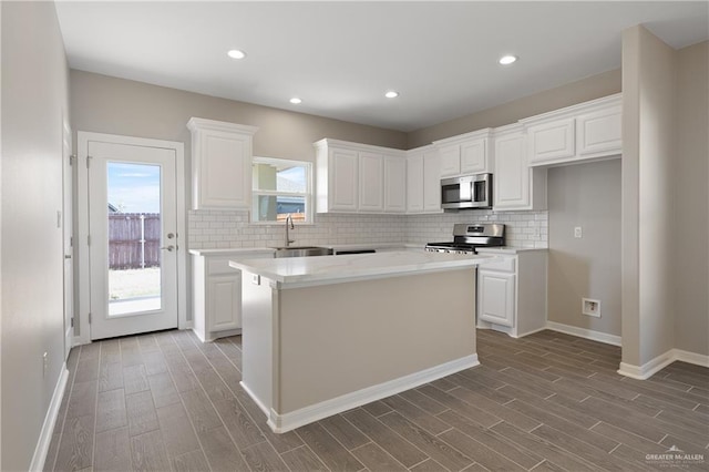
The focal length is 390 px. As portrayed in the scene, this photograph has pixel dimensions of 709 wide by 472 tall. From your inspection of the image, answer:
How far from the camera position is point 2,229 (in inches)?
55.0

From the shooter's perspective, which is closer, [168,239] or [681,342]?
[681,342]

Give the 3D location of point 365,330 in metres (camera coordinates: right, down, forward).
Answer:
(0.07, 0.64, 2.60)

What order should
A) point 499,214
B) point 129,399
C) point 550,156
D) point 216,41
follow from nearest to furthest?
point 129,399 < point 216,41 < point 550,156 < point 499,214

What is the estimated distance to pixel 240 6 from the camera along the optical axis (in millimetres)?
2725

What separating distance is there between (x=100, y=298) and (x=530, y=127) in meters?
4.81

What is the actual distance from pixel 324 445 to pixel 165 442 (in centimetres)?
87

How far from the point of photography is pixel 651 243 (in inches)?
123

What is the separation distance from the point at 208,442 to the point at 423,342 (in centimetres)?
159

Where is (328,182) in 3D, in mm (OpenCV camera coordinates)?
(-344, -711, 5102)

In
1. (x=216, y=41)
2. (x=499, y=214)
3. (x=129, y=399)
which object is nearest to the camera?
(x=129, y=399)

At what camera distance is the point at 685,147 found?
3.33 m

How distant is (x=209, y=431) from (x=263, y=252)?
233cm

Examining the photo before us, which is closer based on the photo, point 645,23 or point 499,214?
point 645,23

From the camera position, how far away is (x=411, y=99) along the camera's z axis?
4.74 metres

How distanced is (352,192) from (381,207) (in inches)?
21.9

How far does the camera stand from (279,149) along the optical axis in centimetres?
504

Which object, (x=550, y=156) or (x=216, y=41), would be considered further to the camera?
(x=550, y=156)

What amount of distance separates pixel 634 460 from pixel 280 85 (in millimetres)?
4230

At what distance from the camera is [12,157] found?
154 cm

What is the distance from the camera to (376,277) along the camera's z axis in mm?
2645

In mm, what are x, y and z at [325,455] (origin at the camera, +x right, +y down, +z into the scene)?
(-152, 1135, 1991)

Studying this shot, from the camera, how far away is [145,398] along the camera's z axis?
8.70 ft
